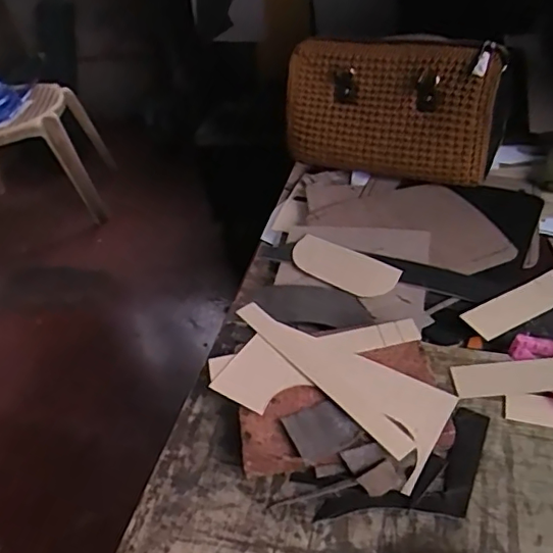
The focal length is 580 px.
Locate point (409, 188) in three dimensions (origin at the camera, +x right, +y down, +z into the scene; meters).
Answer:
(0.187, -0.124, 0.820)

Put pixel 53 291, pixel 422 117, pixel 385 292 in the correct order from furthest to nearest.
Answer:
1. pixel 53 291
2. pixel 422 117
3. pixel 385 292

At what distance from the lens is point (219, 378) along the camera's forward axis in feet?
1.82

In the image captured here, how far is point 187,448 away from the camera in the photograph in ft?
1.75

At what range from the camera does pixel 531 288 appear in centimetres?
65.8

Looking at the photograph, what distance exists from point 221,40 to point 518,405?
5.520 ft

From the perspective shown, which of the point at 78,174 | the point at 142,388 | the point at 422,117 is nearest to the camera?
the point at 422,117

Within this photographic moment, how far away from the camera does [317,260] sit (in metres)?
0.72

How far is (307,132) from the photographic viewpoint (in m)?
0.89

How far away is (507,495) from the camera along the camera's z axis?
1.546ft

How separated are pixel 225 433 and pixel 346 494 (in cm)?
12.5

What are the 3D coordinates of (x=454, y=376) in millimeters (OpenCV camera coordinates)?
(173, 97, 565)

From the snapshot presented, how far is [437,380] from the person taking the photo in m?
0.55

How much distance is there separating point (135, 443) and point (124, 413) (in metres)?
0.10

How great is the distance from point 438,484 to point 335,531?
0.09 meters

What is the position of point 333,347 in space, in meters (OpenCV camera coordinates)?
(0.056, 0.071, 0.580)

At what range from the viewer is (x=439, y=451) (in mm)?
501

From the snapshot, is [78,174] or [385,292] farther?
[78,174]

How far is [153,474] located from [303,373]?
6.39 inches

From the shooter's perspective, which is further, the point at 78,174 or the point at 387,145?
the point at 78,174

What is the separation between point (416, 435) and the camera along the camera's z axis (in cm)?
48.9

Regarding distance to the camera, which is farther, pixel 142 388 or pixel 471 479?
pixel 142 388

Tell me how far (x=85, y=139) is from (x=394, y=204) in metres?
2.26
